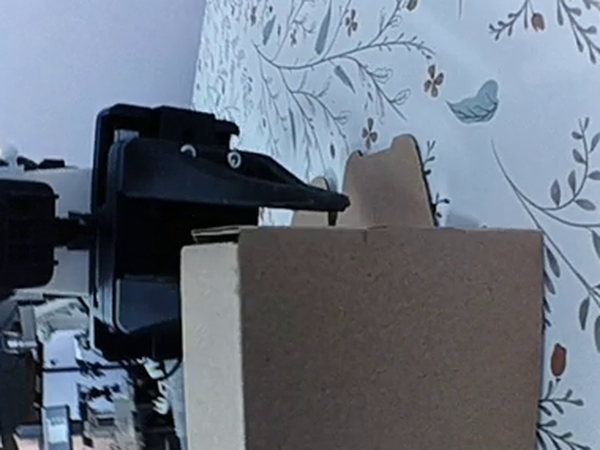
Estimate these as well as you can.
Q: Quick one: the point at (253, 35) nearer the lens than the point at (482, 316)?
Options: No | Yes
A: No
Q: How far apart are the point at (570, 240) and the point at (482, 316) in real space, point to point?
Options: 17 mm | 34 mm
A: 34 mm
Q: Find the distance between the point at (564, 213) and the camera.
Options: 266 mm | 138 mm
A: 138 mm
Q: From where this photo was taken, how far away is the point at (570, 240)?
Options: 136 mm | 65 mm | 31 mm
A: 136 mm
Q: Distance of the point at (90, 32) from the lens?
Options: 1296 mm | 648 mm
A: 648 mm
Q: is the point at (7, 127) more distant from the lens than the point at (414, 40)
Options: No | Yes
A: Yes
